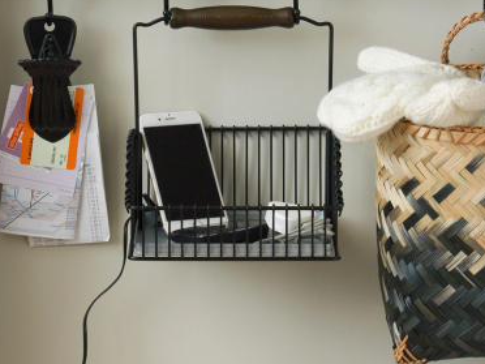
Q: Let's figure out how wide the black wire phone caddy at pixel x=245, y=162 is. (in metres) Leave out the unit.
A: 0.209
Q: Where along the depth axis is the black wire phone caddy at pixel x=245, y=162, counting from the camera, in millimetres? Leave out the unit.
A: 1960
